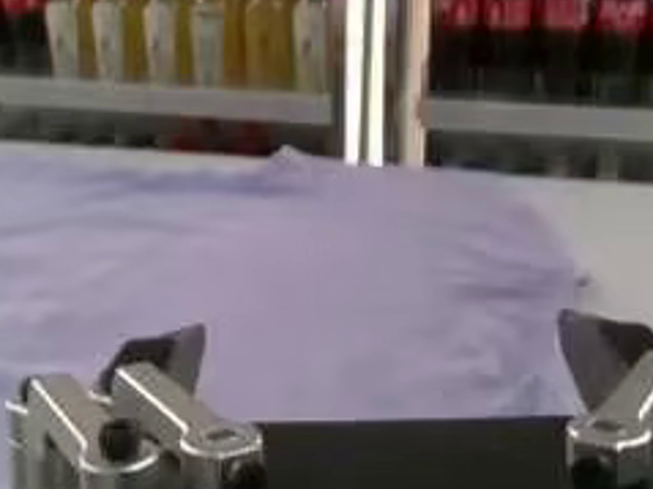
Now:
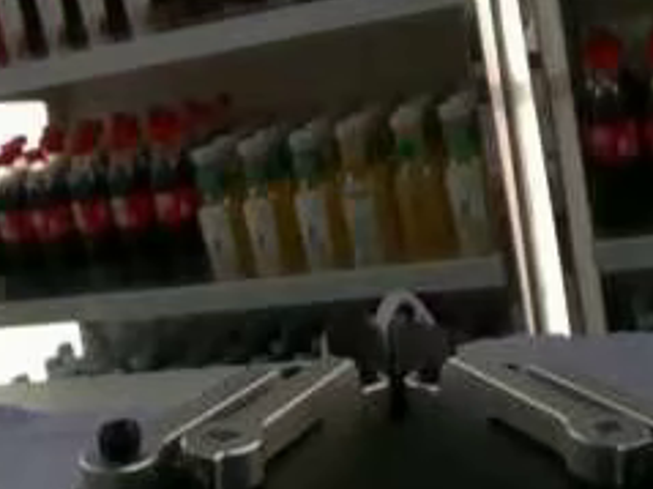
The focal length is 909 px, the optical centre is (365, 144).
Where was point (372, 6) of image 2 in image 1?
out of view
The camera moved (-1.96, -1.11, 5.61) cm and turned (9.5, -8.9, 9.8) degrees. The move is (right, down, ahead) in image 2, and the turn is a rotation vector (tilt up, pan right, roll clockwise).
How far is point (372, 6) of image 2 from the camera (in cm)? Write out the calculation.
Match in image 1: out of view, so can't triangulate
Estimated depth: about 114.8 cm
